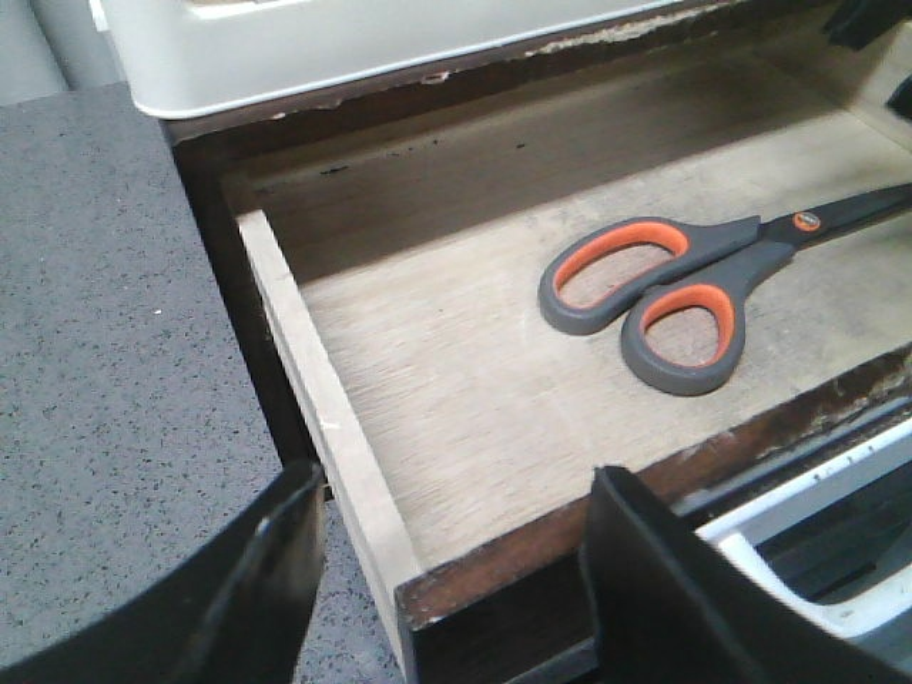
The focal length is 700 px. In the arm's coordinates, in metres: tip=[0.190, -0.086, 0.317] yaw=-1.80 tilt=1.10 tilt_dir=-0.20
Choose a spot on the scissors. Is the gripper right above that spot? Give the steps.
Scissors: at (717, 264)
Going straight down, the gripper lands at: (459, 579)
Offset right in the image ~ 0.101 m
Offset up in the image ~ 0.151 m
Image right, in the arm's axes = (cos(yaw), sin(yaw)) = (cos(-1.80), sin(-1.80)) = (-0.227, -0.974)
Image up, in the arm's axes = (-sin(yaw), cos(yaw)) = (0.974, -0.227)
Move = offset right * image right + offset up * image up = 0.101 * (-0.227, -0.974) + 0.151 * (0.974, -0.227) = (0.124, -0.133) m
Goal = tip + move = (0.190, -0.086) + (0.124, -0.133) = (0.314, -0.219) m
Distance to move = sqrt(0.124**2 + (-0.133)**2) = 0.182 m
Lined up (within 0.02 m)? 0.182 >= 0.02, so no
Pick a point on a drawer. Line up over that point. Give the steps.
Drawer: at (401, 234)
Going straight down, the gripper lands at: (459, 579)
Offset right in the image ~ -0.026 m
Offset up in the image ~ 0.175 m
Image right, in the arm's axes = (cos(yaw), sin(yaw)) = (cos(-1.80), sin(-1.80)) = (-0.227, -0.974)
Image up, in the arm's axes = (-sin(yaw), cos(yaw)) = (0.974, -0.227)
Move = offset right * image right + offset up * image up = -0.026 * (-0.227, -0.974) + 0.175 * (0.974, -0.227) = (0.176, -0.014) m
Goal = tip + move = (0.190, -0.086) + (0.176, -0.014) = (0.366, -0.100) m
Distance to move = sqrt(0.176**2 + (-0.014)**2) = 0.177 m
Lined up before moving (within 0.02 m)? 0.177 >= 0.02, so no
